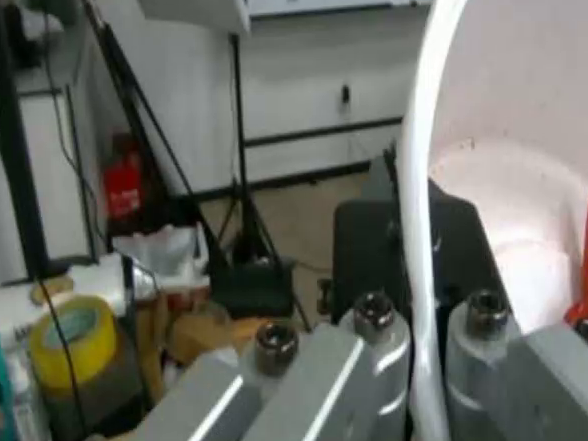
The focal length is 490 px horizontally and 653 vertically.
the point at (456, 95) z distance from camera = 8 in
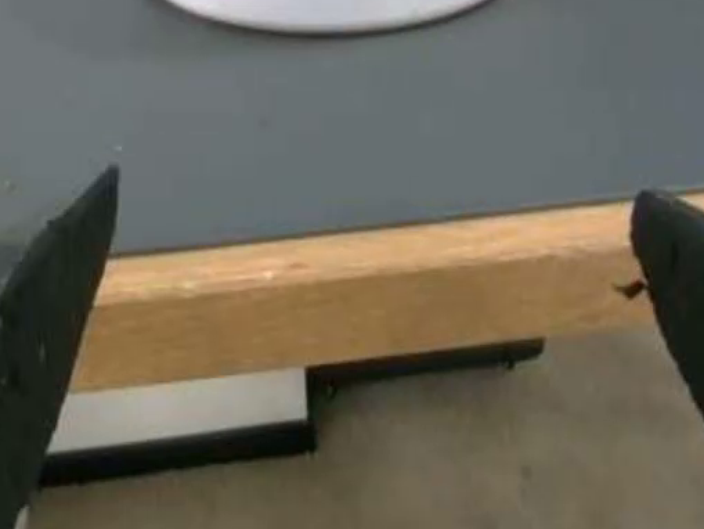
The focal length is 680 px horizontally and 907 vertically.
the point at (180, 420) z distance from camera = 44 in
